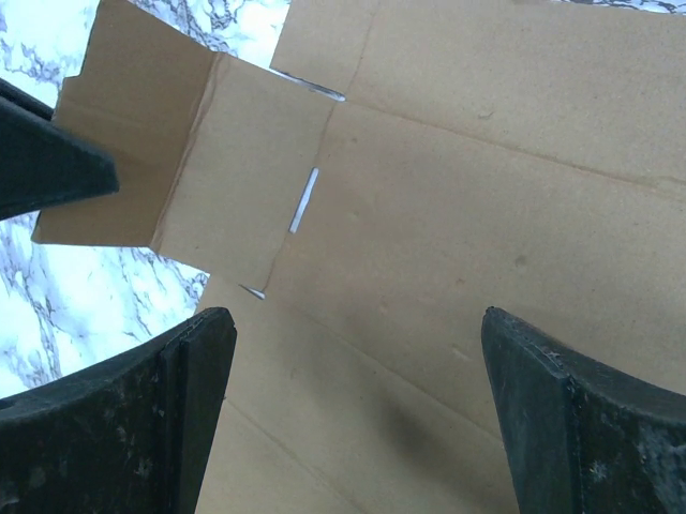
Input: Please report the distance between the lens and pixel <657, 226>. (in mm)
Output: Approx. 125 millimeters
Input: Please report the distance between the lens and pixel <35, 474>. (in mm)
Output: Approx. 66 millimeters
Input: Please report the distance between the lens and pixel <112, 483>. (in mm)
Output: Approx. 84 millimeters
